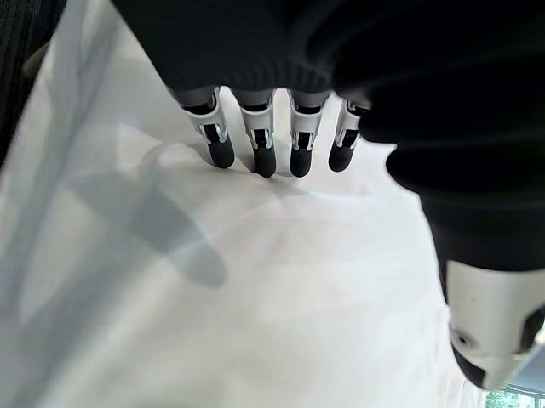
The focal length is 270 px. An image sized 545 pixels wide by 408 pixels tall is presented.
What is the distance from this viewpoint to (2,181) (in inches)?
3.99

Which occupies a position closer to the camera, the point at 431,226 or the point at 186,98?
the point at 431,226

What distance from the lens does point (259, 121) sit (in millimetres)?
131

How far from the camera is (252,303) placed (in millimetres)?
146

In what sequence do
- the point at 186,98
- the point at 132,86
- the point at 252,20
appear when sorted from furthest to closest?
the point at 132,86 > the point at 186,98 > the point at 252,20

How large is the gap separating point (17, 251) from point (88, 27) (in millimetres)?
108

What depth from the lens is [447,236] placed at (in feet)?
0.21

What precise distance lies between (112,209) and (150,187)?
1.9 centimetres

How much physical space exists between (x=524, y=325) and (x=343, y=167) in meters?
0.12

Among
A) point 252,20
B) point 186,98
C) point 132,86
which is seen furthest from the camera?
point 132,86

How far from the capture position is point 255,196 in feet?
0.53

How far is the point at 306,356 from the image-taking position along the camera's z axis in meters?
0.16

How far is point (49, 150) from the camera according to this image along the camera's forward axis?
0.12 metres

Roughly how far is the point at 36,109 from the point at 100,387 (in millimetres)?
118

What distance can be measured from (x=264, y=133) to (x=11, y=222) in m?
0.11

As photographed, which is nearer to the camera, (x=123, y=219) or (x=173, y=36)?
(x=173, y=36)

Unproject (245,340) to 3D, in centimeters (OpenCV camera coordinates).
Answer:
(-1.7, 6.4, 14.0)

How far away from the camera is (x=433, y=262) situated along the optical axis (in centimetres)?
26.7

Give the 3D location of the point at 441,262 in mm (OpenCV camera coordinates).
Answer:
(43, 11, 71)

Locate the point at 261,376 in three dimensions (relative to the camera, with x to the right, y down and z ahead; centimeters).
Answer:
(-0.9, 8.3, 14.0)

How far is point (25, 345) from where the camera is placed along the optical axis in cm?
10.0

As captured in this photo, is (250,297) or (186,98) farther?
(250,297)

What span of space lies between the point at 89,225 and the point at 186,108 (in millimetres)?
68
